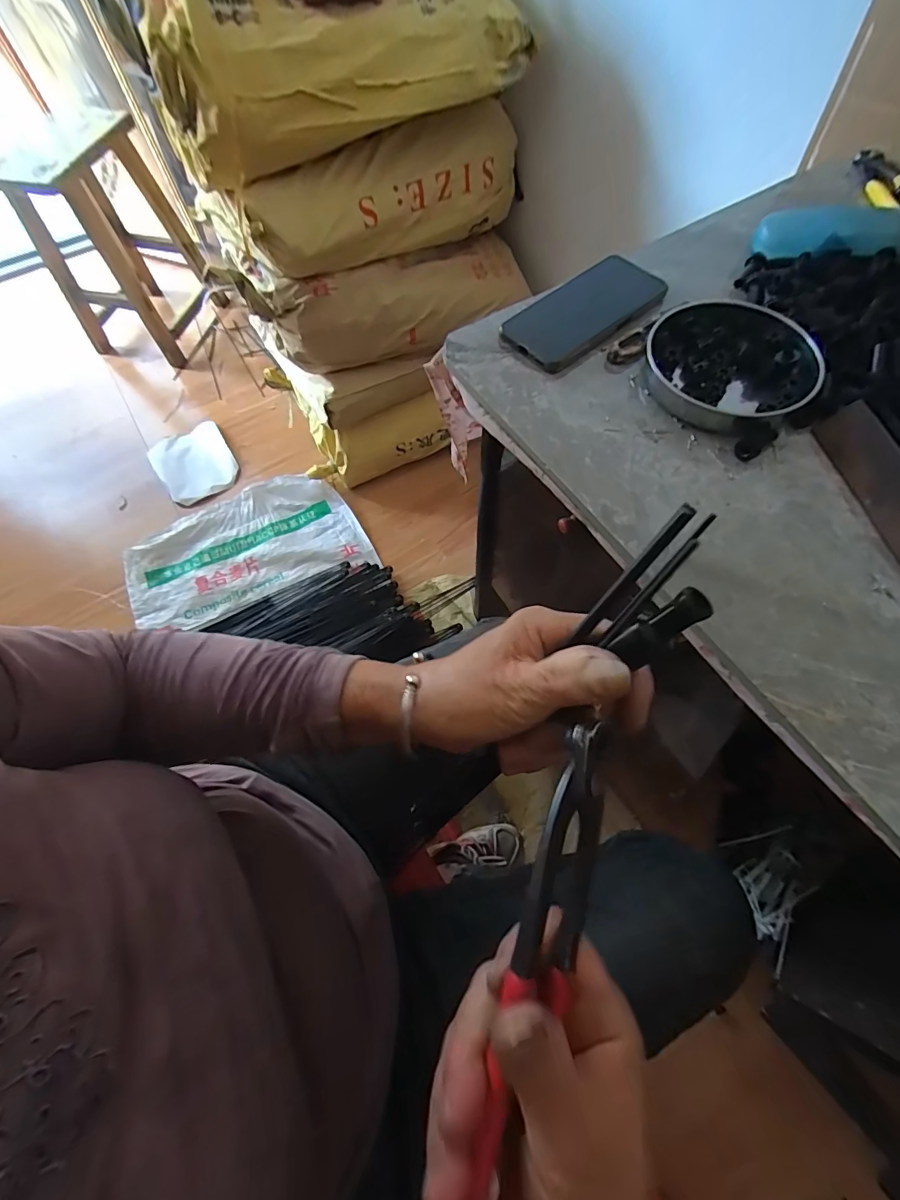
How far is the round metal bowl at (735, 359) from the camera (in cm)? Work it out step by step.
Edge pixels: (645, 368), (826, 368)
Actual size parallel to the image plane ≈ 16.0 cm
Size in the image = 826 - 645 = 181 px
Focal length ≈ 460 px
Distance = focal length × actual size / size in the image = 460 × 16.0 / 181 = 40.7 cm
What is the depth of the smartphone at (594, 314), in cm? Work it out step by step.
Edge pixels: (521, 354), (647, 271)
Actual size parallel to the image plane ≈ 14.8 cm
Size in the image = √((647 - 521)² + (354 - 271)²) = 151 px
Distance = focal length × actual size / size in the image = 460 × 14.8 / 151 = 45.1 cm
